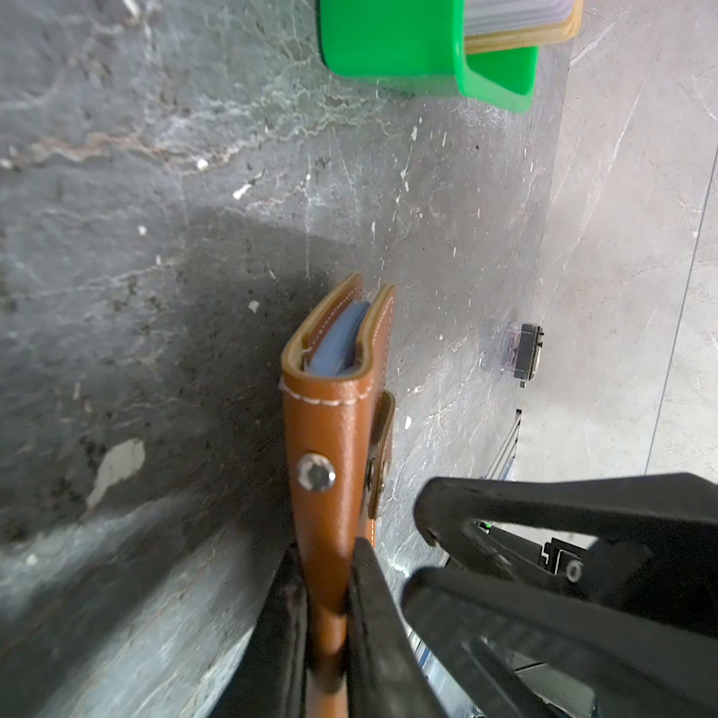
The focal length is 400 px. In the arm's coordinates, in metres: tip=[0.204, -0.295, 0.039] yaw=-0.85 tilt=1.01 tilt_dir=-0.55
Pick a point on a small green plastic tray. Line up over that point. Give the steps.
Small green plastic tray: pixel (391, 40)
Where the gripper would land: (234, 525)
Gap right in the picture ~ 0.029 m
Gap up in the picture ~ 0.114 m
Picture right, in the arm's axes = (cos(yaw), sin(yaw)) = (cos(-0.85), sin(-0.85)) = (0.660, -0.751)
Picture up, in the arm's axes = (-sin(yaw), cos(yaw)) = (0.751, 0.660)
Move = gap right * picture right + gap up * picture up = 0.029 * (0.660, -0.751) + 0.114 * (0.751, 0.660) = (0.105, 0.053) m
Target = tip + move = (0.204, -0.295) + (0.105, 0.053) = (0.309, -0.242) m
Distance to move = sqrt(0.105**2 + 0.053**2) = 0.118 m
Already lined up (within 0.02 m)? 0.118 >= 0.02, so no
